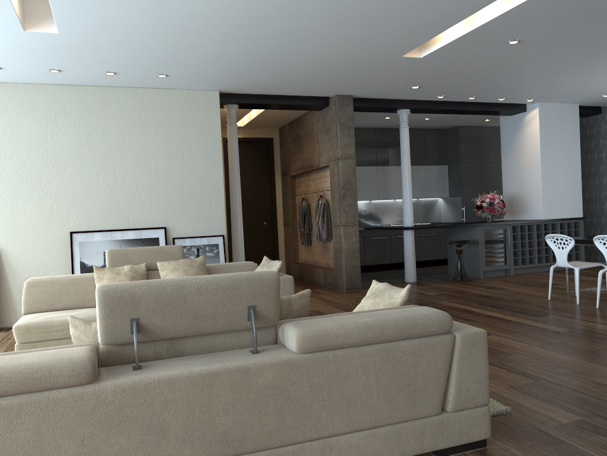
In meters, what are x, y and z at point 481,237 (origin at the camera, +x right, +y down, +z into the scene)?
(3.00, 0.16, 8.89)

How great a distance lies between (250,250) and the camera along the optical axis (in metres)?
10.6

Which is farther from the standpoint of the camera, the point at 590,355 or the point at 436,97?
the point at 436,97

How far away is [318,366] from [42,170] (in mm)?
5581

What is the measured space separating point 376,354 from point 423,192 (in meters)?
9.56

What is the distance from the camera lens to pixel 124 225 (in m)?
6.89

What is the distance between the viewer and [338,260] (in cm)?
819

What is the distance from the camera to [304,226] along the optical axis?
9594 millimetres

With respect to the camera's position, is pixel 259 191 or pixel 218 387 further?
pixel 259 191

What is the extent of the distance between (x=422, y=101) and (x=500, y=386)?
6.18 meters

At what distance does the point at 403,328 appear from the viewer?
7.95 feet

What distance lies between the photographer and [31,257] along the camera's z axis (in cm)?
652

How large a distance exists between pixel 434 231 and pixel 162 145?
6.34m

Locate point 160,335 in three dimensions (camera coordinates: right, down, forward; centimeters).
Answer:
(-61, 46, 226)

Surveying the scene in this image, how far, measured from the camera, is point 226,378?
214 cm

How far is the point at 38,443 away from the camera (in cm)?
191

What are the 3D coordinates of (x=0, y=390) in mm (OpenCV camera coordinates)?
(-1076, 578, 1868)

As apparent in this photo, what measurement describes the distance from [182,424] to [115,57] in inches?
186

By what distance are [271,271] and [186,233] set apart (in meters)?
4.97

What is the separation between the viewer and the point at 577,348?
432 centimetres

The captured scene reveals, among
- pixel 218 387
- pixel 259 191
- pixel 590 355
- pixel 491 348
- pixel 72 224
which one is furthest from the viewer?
pixel 259 191

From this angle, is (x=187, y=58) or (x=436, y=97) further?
(x=436, y=97)

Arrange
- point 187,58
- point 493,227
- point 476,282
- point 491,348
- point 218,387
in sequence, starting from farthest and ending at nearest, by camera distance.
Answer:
point 493,227, point 476,282, point 187,58, point 491,348, point 218,387
